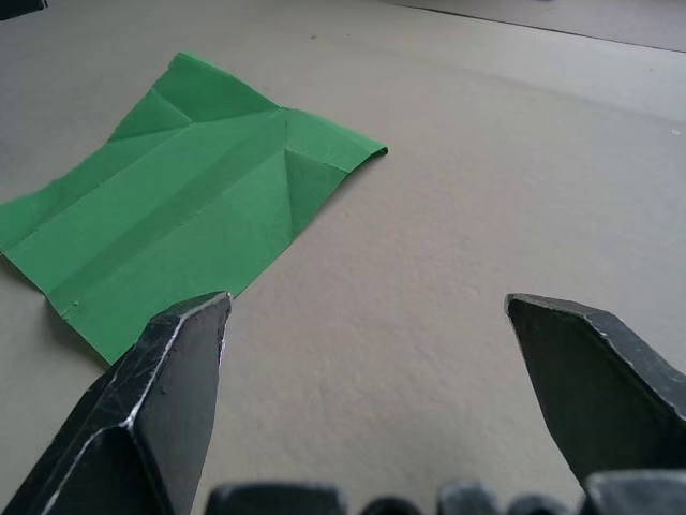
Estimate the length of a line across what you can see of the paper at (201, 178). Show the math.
Actual size ≈ 14.2 cm
Edges: (54, 305), (284, 108)
Size in the image = √((284 - 54)² + (305 - 108)²) = 303 px
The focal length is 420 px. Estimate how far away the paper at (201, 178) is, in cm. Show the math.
Depth = focal length × actual size / size in the image = 420 × 14.2 / 303 = 19.7 cm
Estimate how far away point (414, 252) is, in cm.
15.3
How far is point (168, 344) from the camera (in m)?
0.069
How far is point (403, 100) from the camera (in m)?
0.212
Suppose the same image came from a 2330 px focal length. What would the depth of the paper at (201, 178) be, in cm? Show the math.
Depth = focal length × actual size / size in the image = 2330 × 14.2 / 303 = 109.2 cm
